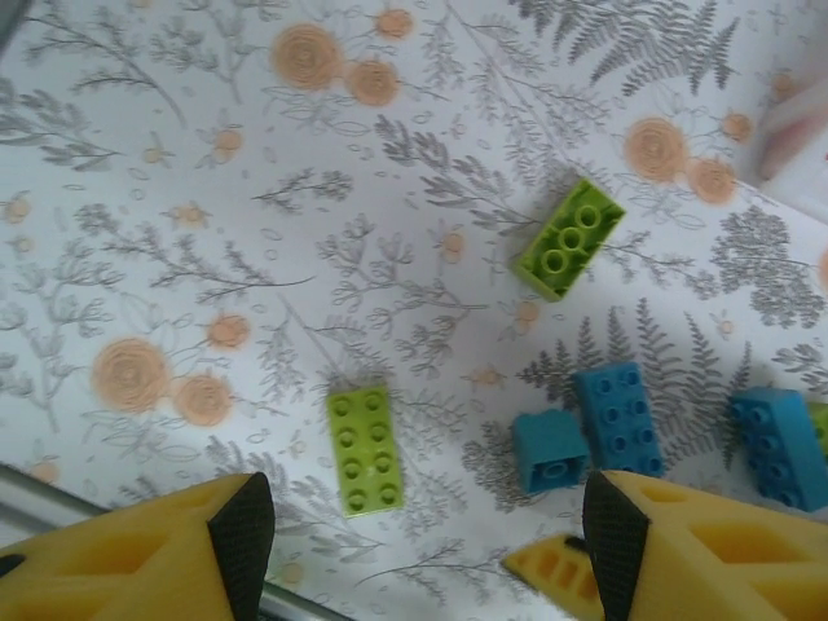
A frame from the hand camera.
- Tell me if the green brick near [562, 251] is further right than the fingers.
- Yes.
- How far left or right should I steer the arm to line up with the blue brick near [785, 459]? Give it in meters.
- Right 0.198 m.
- If the hand keeps moving straight where it points, how far until the fingertips are level with the green brick near [562, 251]? Give it in meters.
- Roughly 0.197 m.
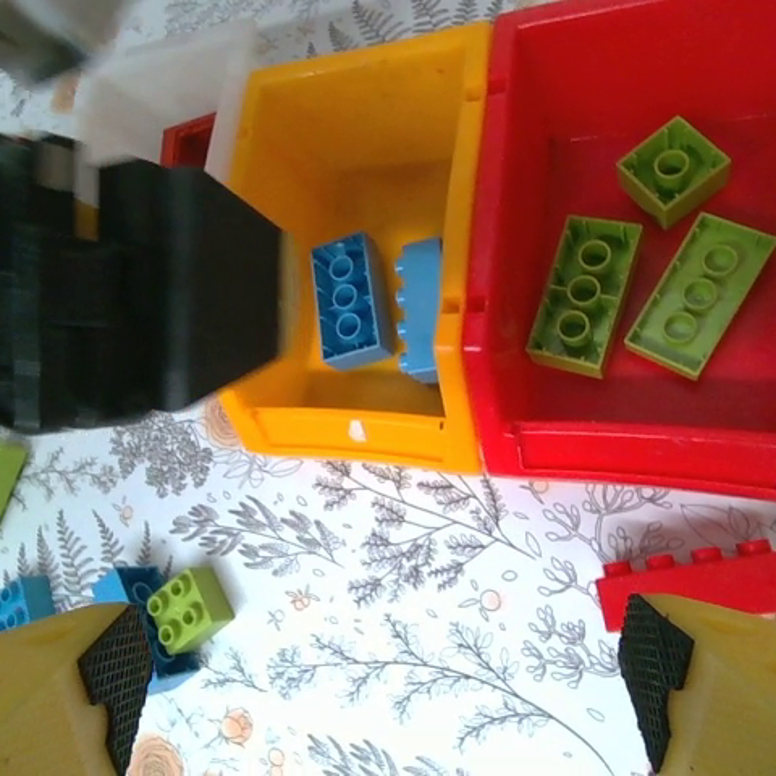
- How far left or right should I steer the arm to line up with the yellow-orange container near [359, 141]? Give it in meters.
- Left 0.008 m.
- If the hand keeps moving straight where it points, how far until the fingertips are level with the yellow-orange container near [359, 141]? Give it in meters.
- Roughly 0.278 m.
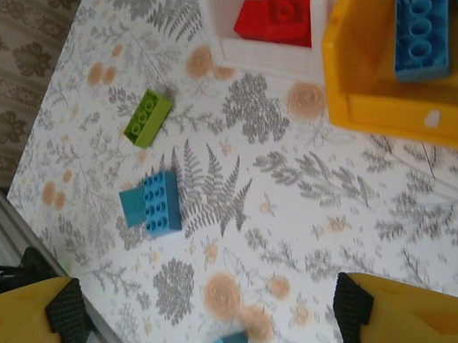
- How far left or right should I steer the arm to line up with the green square brick near [153, 108]? Give it in meters.
- Left 0.057 m.
- If the hand keeps moving straight where it points, how far until the fingertips are level with the green square brick near [153, 108]? Give it in meters.
- Roughly 0.316 m.
